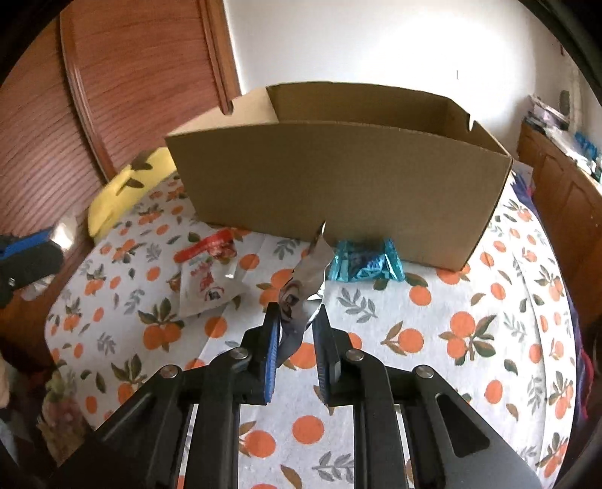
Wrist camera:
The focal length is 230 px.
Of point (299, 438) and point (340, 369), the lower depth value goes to point (340, 369).
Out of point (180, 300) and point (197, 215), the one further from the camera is point (197, 215).
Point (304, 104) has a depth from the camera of three hundred thirty millimetres.
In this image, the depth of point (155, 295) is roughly two hundred eight millimetres.
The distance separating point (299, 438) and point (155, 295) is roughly one hundred ninety-one millimetres.
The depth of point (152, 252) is two hundred fifty-four millimetres.
